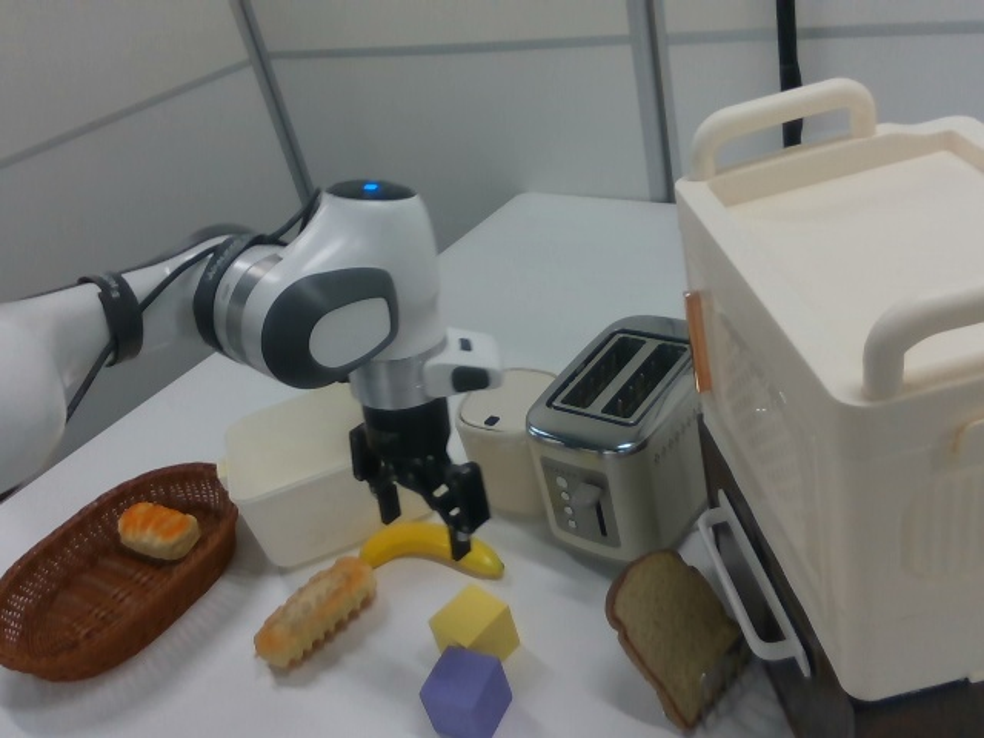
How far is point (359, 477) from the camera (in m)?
0.890
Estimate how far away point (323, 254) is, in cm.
66.8
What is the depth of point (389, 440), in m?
0.788
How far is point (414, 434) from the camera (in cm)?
78.4
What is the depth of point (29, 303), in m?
0.611
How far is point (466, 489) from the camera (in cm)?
79.6
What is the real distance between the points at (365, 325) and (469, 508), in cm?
21.0
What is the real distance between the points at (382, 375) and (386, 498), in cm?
19.0
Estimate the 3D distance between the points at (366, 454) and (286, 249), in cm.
26.2
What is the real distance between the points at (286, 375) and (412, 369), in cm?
11.7
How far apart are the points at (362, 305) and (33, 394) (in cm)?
22.7
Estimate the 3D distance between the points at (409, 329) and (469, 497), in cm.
16.2
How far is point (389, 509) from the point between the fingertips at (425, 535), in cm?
4.5
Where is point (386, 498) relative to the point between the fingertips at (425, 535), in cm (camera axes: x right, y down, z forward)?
-3.8, -3.4, 0.9
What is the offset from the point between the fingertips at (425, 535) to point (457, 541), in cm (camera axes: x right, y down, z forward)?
3.2, -0.2, -4.4
